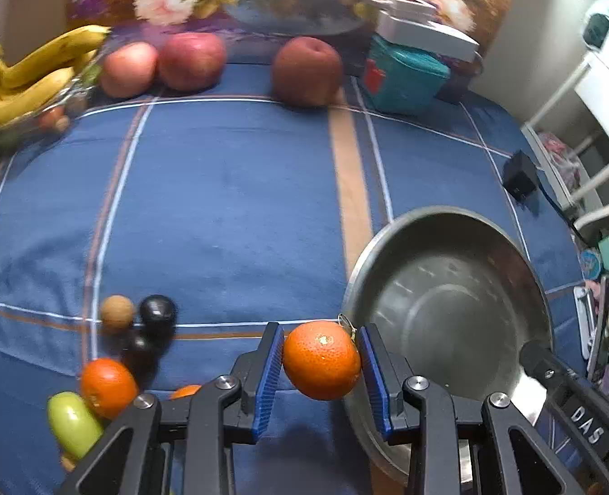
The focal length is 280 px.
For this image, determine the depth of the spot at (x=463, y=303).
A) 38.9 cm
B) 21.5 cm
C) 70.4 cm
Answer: B)
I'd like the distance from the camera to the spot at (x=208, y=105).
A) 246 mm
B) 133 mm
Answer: A)
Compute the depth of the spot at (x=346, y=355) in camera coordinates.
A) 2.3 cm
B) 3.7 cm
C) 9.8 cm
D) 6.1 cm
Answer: C)
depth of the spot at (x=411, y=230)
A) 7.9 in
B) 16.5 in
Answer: A)
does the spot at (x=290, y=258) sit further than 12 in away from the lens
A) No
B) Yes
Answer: A)
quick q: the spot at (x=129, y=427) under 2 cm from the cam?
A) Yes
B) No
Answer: B)
